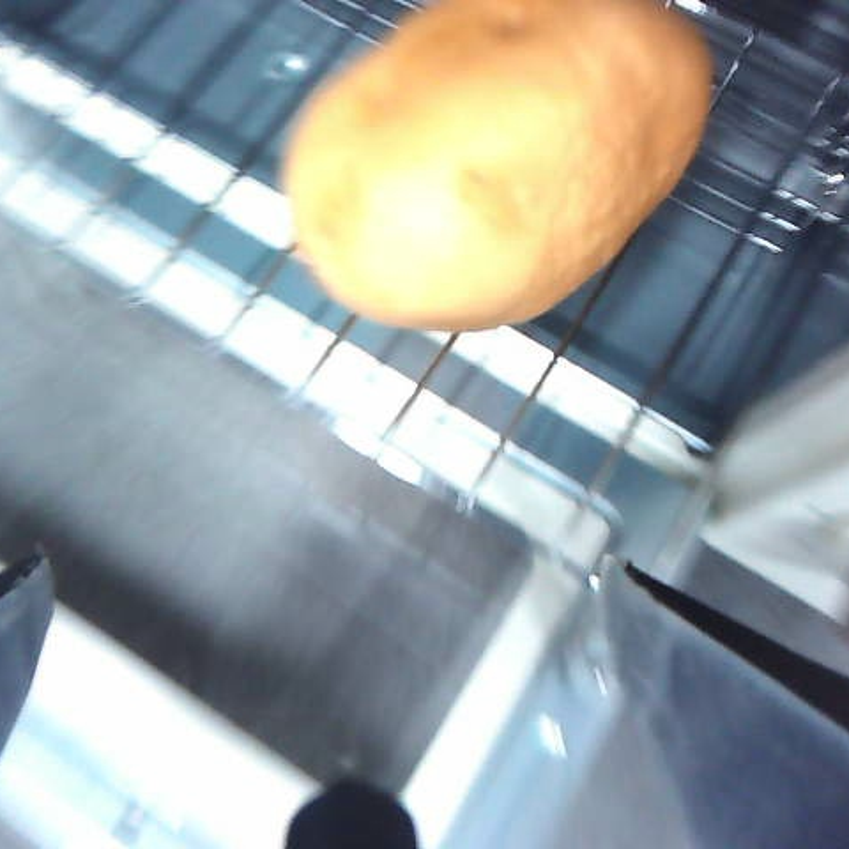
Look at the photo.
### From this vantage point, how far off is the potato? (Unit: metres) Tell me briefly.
I'd say 0.155 m.

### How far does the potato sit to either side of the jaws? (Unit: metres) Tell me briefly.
0.029 m to the right, roughly.

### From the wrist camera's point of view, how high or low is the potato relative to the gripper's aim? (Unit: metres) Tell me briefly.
0.064 m up.

